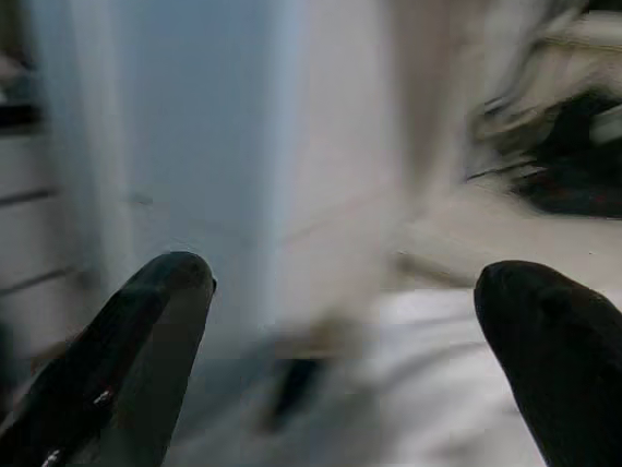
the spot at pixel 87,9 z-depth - 25 centimetres
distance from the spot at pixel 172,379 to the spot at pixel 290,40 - 19 centimetres
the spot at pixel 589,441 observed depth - 7 centimetres
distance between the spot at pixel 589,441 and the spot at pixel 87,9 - 30 centimetres
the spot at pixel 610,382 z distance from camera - 6 centimetres
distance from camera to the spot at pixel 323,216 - 32 centimetres
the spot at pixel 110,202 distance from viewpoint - 31 centimetres
